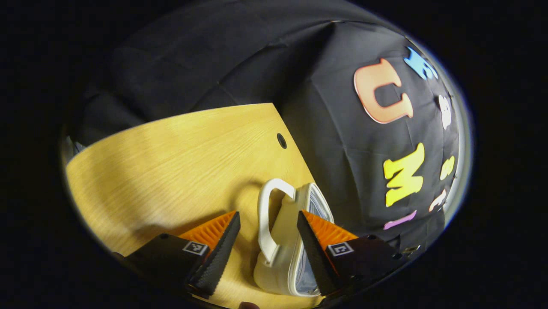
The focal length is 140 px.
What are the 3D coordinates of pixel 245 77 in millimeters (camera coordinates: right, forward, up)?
(-98, 404, 318)

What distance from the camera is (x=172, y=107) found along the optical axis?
1.242ft

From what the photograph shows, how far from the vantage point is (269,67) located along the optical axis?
14.90 inches

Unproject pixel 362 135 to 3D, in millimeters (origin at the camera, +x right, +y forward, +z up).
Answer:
(331, 422, 85)

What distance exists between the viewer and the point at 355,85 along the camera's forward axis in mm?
343

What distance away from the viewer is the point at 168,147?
0.091 metres

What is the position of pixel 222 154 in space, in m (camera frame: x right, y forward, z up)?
(-0.060, 0.151, 0.002)

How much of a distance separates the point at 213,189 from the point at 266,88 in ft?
1.443

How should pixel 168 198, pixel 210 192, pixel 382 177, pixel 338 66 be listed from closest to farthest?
1. pixel 168 198
2. pixel 210 192
3. pixel 338 66
4. pixel 382 177

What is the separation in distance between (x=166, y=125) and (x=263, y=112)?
258 millimetres

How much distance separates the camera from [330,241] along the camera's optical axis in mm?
74

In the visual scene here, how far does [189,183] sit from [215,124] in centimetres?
9.0

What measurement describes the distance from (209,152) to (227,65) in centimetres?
38.9

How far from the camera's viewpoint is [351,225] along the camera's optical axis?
671 millimetres

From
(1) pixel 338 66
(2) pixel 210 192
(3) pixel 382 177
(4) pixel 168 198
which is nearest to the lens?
(4) pixel 168 198

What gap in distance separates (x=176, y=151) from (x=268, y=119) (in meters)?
0.271

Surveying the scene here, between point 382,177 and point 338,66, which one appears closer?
point 338,66

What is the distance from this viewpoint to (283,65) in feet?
1.207

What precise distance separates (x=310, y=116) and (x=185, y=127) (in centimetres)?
41.6

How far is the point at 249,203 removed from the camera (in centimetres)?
16.2

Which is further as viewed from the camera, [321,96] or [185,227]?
[321,96]

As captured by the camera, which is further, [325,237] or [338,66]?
[338,66]

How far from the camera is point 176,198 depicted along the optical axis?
0.273ft
